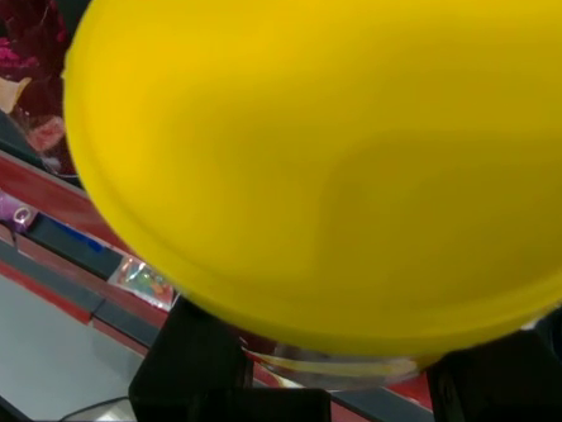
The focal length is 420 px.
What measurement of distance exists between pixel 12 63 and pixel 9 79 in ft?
0.04

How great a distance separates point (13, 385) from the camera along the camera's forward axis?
113.2 centimetres

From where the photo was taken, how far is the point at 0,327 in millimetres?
1201

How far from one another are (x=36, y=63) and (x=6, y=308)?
122.3 cm

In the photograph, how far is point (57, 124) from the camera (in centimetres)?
28.2

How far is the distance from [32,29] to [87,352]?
1.09 metres

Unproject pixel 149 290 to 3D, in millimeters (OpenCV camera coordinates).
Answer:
(-222, 136, 718)

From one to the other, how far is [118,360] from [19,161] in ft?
2.97

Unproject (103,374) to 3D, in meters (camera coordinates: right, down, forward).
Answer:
(-0.466, 0.429, 1.113)

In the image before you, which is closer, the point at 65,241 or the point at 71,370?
the point at 65,241

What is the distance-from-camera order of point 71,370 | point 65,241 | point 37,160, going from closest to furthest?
point 37,160, point 65,241, point 71,370

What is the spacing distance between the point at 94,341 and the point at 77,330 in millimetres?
62

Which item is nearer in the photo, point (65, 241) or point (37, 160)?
point (37, 160)

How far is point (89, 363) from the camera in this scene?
1129 mm

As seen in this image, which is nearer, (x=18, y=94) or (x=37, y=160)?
(x=18, y=94)

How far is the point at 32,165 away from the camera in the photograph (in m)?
0.35

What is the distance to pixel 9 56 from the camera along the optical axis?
0.24 meters

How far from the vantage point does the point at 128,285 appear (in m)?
0.73

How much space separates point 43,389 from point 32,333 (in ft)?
0.52

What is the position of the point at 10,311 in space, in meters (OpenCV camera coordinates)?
(-0.769, 0.286, 1.218)

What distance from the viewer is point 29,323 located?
1193 millimetres

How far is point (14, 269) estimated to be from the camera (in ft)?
3.96

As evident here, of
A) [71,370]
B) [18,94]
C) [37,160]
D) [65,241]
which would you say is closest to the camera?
[18,94]
